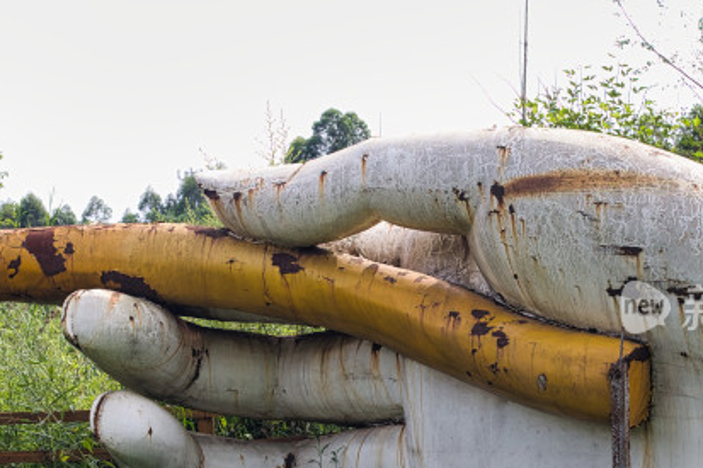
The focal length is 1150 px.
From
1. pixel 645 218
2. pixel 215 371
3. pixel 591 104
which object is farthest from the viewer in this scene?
pixel 591 104

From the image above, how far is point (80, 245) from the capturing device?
578 cm

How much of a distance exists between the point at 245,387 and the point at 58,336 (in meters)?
3.60

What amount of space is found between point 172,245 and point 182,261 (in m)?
0.09

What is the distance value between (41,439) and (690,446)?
13.5 feet

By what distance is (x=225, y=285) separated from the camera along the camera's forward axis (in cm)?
568

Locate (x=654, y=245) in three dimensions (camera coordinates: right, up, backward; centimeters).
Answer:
(127, -5, -490)

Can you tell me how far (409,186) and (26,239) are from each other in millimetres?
2010

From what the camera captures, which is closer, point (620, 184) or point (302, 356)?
point (620, 184)

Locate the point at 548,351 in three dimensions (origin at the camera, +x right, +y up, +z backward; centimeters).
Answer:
(84, -50, -492)

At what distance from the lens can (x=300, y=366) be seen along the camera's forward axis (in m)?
5.99

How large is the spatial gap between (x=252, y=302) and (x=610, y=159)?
73.3 inches

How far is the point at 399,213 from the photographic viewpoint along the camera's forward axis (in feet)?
17.7

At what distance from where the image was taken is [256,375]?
6.02m

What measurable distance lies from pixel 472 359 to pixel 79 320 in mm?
1862

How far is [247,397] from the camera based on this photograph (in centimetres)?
604

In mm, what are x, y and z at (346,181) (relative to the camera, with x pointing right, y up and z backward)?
(-25, 243, -5384)

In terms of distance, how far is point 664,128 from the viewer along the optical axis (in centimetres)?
934

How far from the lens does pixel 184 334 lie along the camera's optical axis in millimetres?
5815

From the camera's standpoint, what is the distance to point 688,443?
492 centimetres

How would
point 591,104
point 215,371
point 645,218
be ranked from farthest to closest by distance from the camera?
point 591,104, point 215,371, point 645,218

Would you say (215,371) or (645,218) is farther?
(215,371)
